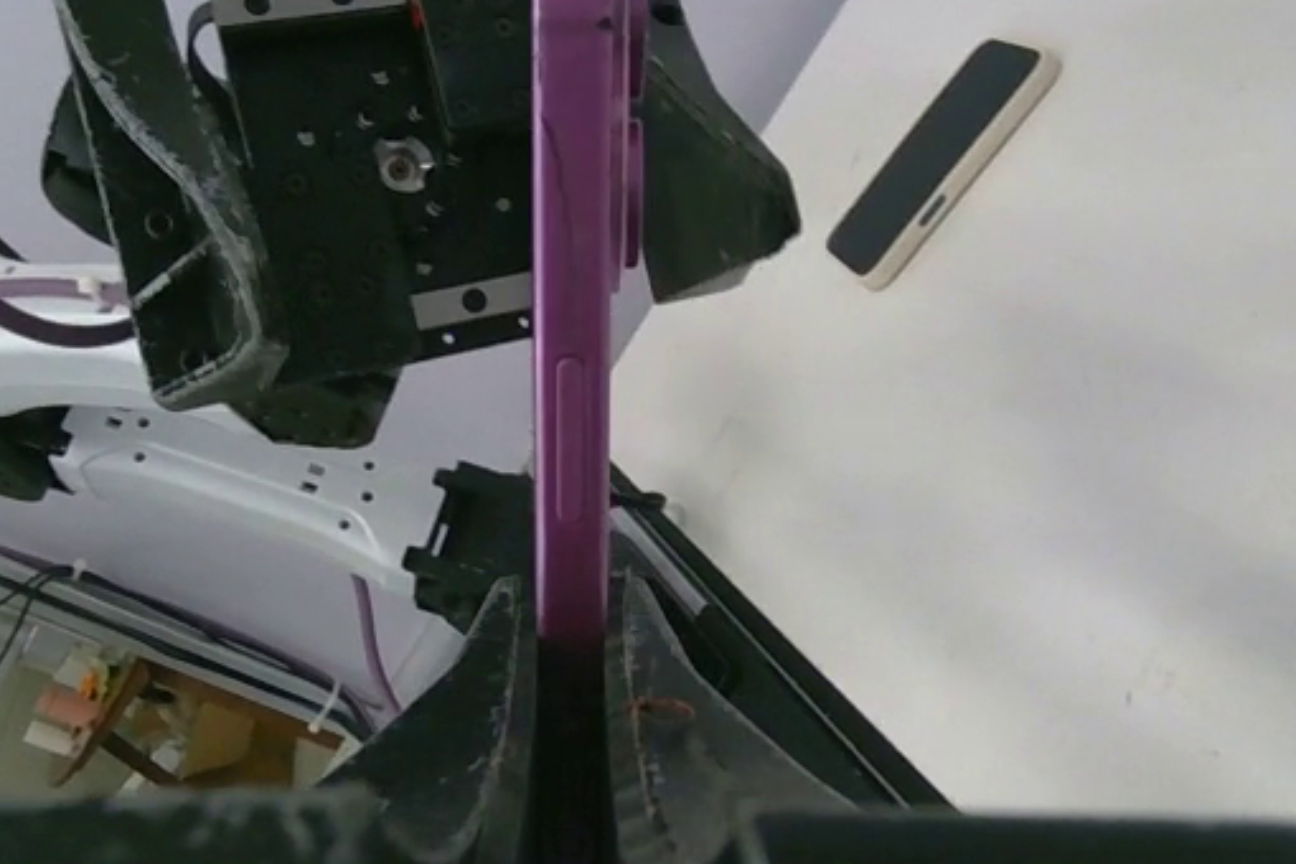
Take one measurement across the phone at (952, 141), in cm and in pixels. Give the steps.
Real span ≈ 14.5 cm
Endpoints: (851, 267), (1029, 46)
Span in the image = √((1029 − 851)² + (267 − 46)²) = 284 px
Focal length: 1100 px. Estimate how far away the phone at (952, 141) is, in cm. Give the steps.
Depth = focal length × real span / span in the image = 1100 × 14.5 / 284 = 56.2 cm
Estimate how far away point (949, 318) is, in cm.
54.0
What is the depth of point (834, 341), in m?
0.618
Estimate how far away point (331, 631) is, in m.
0.897
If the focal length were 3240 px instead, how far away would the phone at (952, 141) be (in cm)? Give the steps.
Depth = focal length × real span / span in the image = 3240 × 14.5 / 284 = 165.4 cm
